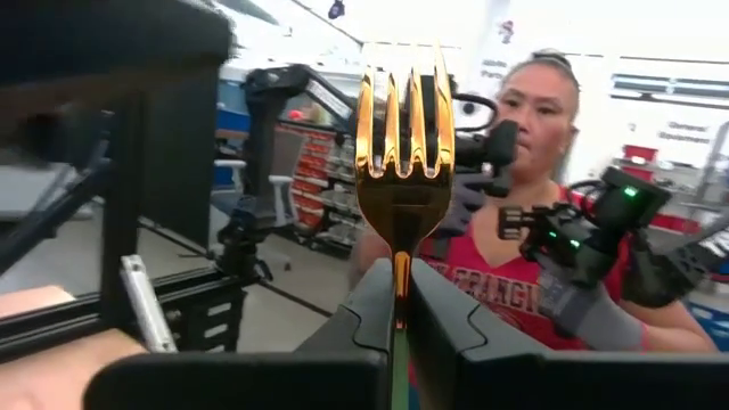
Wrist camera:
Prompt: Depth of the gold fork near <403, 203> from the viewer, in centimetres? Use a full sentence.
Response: In camera coordinates, the gold fork near <403, 203> has a depth of 8.9 cm.

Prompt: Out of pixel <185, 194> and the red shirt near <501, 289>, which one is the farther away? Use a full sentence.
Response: Comparing how far pixel <185, 194> and the red shirt near <501, 289> are from the camera, the farther is pixel <185, 194>.

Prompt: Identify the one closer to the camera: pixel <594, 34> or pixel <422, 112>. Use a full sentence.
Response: Comparing pixel <594, 34> and pixel <422, 112>, the smaller distance from the camera belongs to pixel <422, 112>.

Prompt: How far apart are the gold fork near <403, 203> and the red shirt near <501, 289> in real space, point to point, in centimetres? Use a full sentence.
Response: The straight-line distance between the gold fork near <403, 203> and the red shirt near <501, 289> is 59.6 cm.

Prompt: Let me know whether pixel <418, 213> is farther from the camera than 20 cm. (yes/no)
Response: no

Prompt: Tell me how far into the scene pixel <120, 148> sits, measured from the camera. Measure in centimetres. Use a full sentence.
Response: From the lens, pixel <120, 148> is about 46.5 cm away.

